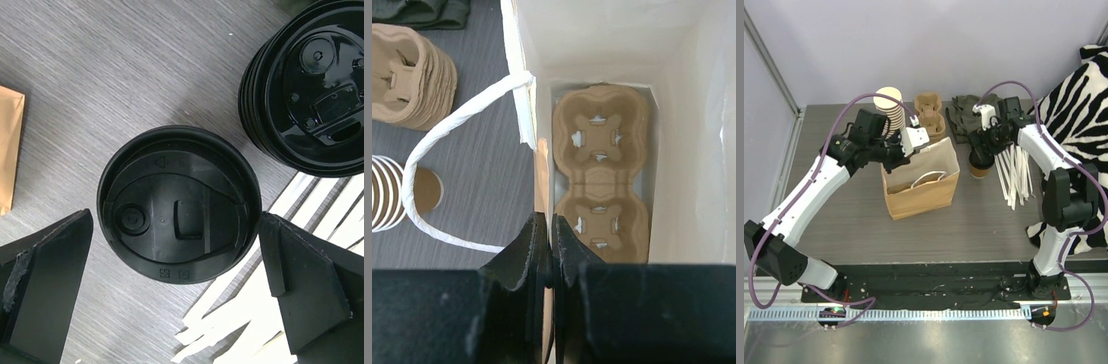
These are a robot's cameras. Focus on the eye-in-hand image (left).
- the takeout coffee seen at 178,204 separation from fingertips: 1.3 cm
